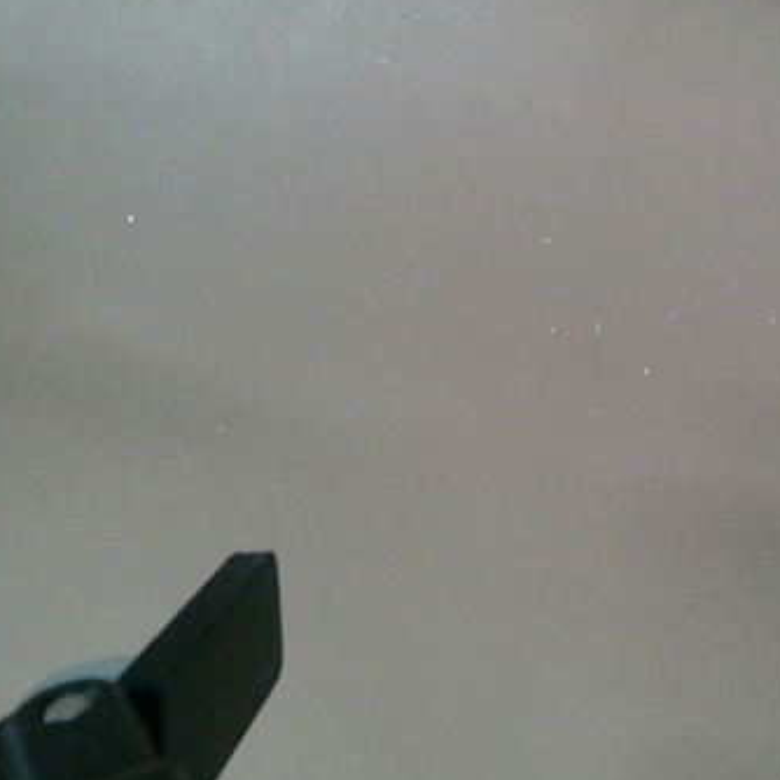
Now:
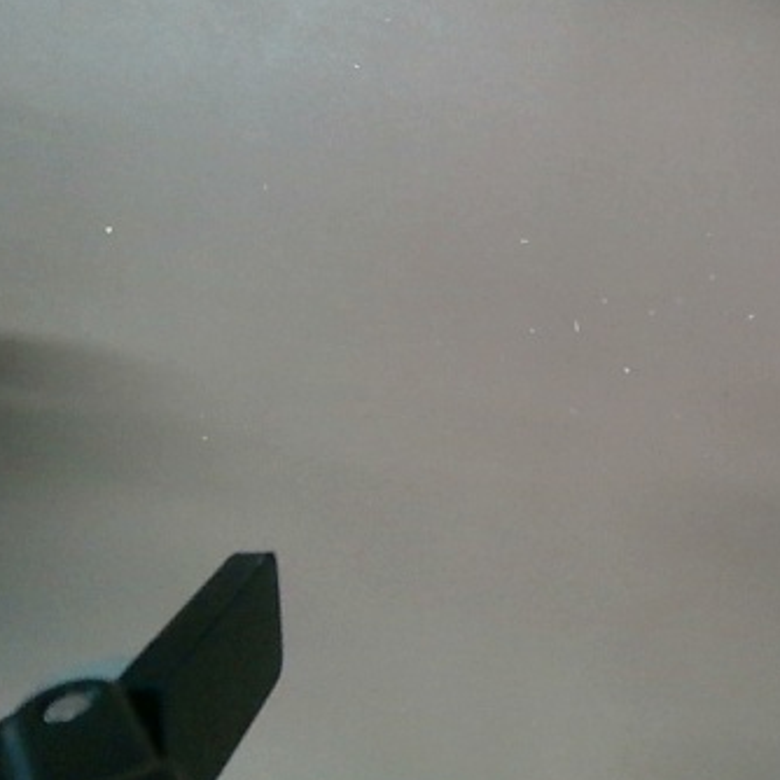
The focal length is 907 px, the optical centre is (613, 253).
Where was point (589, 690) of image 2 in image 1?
[599, 690]
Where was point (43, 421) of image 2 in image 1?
[58, 409]
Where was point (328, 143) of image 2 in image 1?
[352, 137]
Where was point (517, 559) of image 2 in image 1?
[530, 558]
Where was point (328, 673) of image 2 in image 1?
[337, 668]
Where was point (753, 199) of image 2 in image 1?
[776, 204]
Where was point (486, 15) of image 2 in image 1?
[515, 13]
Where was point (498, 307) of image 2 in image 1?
[519, 305]
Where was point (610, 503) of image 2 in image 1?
[625, 504]
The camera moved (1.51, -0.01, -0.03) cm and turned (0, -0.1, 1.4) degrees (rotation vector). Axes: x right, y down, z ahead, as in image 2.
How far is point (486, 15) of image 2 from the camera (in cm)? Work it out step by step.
In image 1: (515, 13)
Lens distortion: small
Without the rotation = (515, 13) rotated by (0, 0.1, -1.4) degrees = (511, 15)
Disparity in x = 511 - 486 = 25 px
Pixels from centre = 511 - 613 = -102 px
Depth = (focal length * move right - pixels from centre * move ahead) / disparity = (907 * 1.51 - (-102) * (-0.03)) / 25 = (1369.57 - 3.06) / 25 = 1366.51 / 25 = 54.7 cm
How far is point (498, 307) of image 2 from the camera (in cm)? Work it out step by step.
In image 1: (519, 305)
Lens distortion: small
Without the rotation = (519, 305) rotated by (0, 0.1, -1.4) degrees = (522, 307)
Disparity in x = 522 - 498 = 24 px
Pixels from centre = 522 - 613 = -91 px
Depth = (focal length * move right - pixels from centre * move ahead) / disparity = (907 * 1.51 - (-91) * (-0.03)) / 24 = (1369.57 - 2.73) / 24 = 1366.84 / 24 = 57.0 cm
